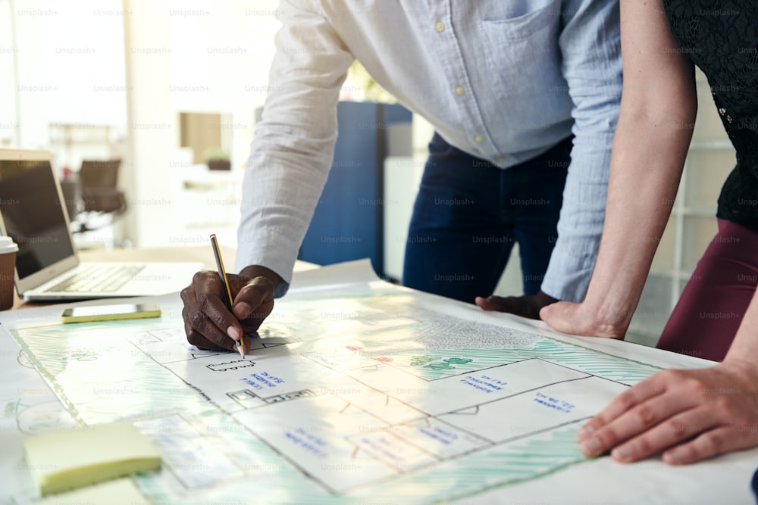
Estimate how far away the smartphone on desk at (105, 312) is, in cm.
93.0
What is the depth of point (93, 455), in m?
0.436
